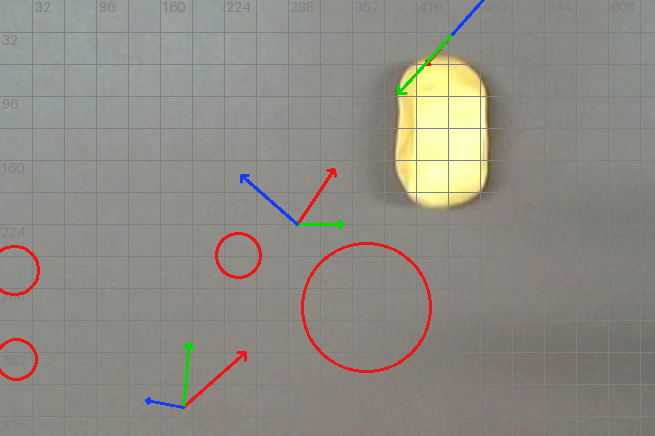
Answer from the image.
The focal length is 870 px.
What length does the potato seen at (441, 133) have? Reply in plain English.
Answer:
It comes to about 9.3 centimetres.
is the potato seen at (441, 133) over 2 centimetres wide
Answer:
yes
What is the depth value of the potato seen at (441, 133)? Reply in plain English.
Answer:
52.6 centimetres, roughly.
